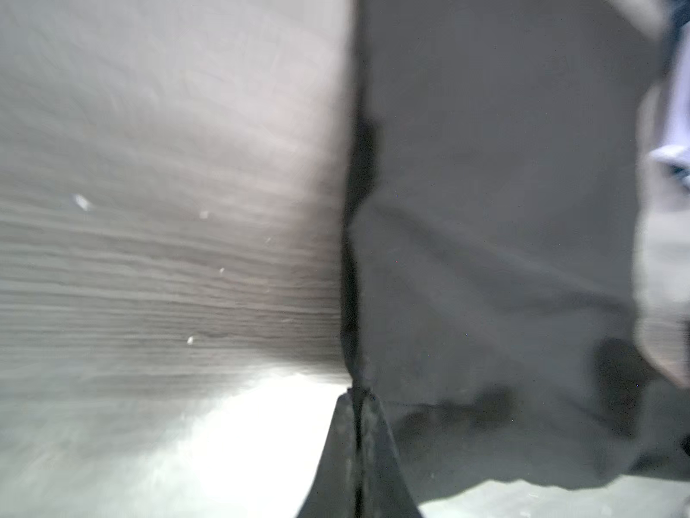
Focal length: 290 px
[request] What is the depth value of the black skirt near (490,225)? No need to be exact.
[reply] The black skirt near (490,225) sits about 0.18 metres away.
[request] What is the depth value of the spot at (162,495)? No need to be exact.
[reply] The spot at (162,495) sits about 0.11 metres away.
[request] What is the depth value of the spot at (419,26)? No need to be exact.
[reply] The spot at (419,26) sits about 0.16 metres away.
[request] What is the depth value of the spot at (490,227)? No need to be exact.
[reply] The spot at (490,227) sits about 0.18 metres away.
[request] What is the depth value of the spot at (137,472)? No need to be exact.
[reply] The spot at (137,472) sits about 0.11 metres away.
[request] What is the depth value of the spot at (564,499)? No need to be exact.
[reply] The spot at (564,499) sits about 0.25 metres away.
